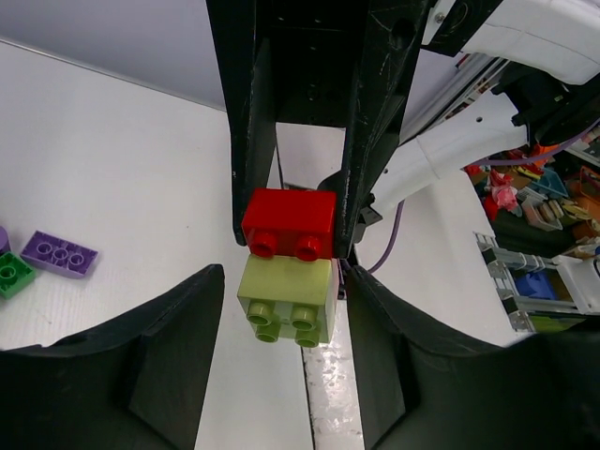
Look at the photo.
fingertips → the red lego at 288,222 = 3.1 cm
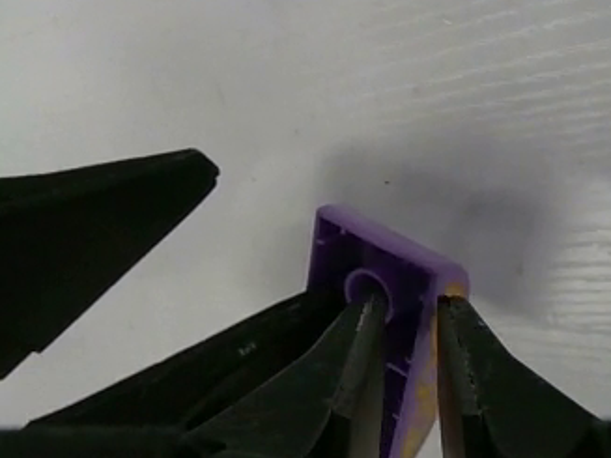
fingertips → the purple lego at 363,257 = 1.8 cm
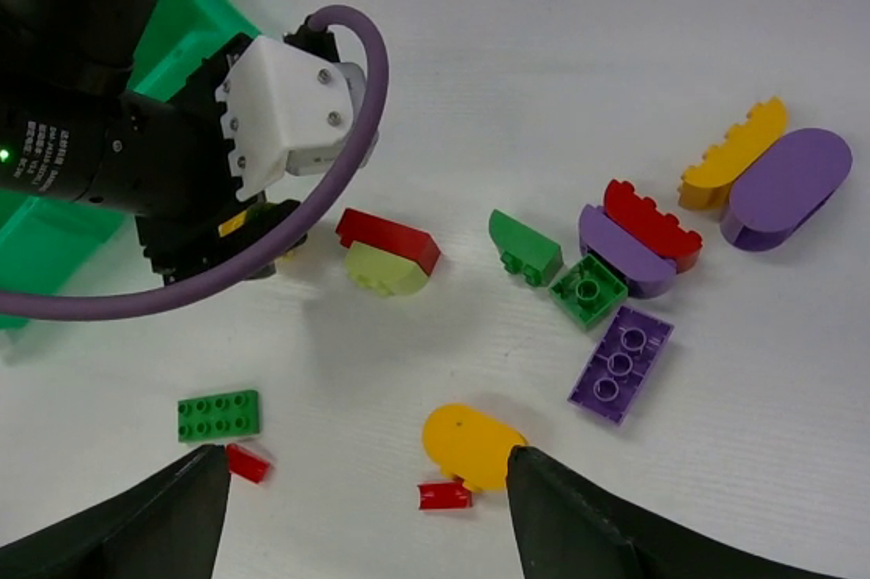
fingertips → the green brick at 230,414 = 30.7 cm
